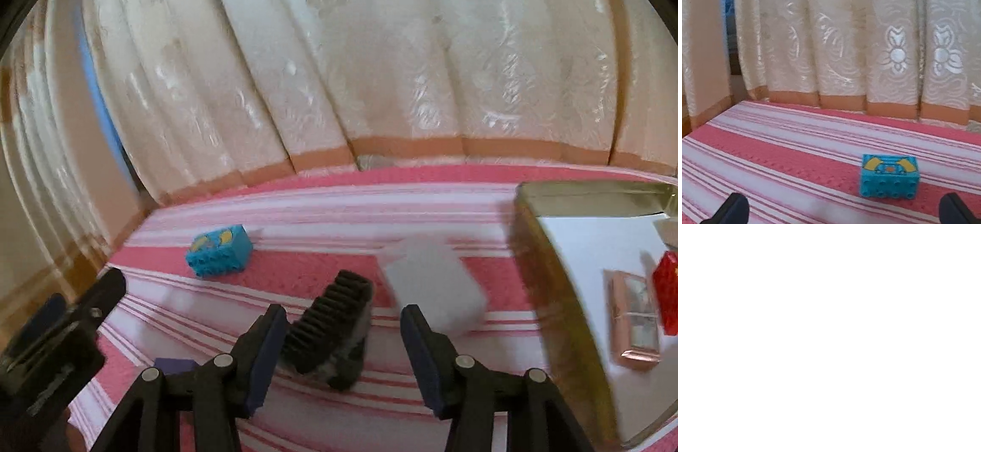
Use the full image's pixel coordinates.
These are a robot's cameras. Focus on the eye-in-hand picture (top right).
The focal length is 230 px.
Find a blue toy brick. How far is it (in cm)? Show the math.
Location: (889, 176)
Opposite edges: (860, 175), (920, 178)
Span in the image = √((920 − 860)² + (178 − 175)²) = 60 px
Real span ≈ 6.4 cm
Depth = focal length × real span ÷ span in the image = 230 × 6.4 ÷ 60 = 24.5 cm
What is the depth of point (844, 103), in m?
0.437
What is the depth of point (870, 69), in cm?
38.2
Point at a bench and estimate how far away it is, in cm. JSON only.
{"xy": [782, 158], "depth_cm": 31.1}
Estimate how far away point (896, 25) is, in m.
0.321
